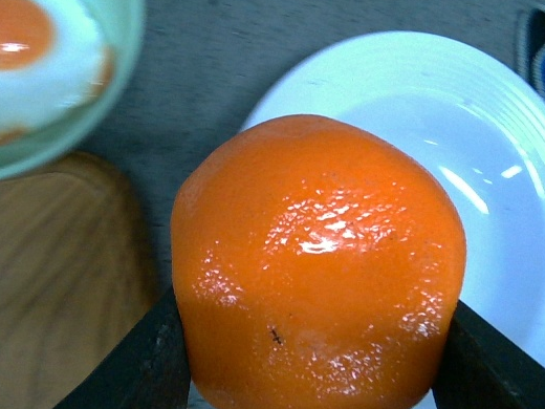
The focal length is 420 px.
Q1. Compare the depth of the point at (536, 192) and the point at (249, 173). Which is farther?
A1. That's the point at (536, 192).

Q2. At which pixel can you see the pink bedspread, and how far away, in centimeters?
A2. I can't answer that: there isn't a pink bedspread in the photo.

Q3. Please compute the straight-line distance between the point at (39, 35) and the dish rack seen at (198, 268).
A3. I don't see a dish rack.

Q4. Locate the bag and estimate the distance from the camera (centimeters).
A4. I don't see the bag anywhere in the frame.

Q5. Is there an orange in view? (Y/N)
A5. Y

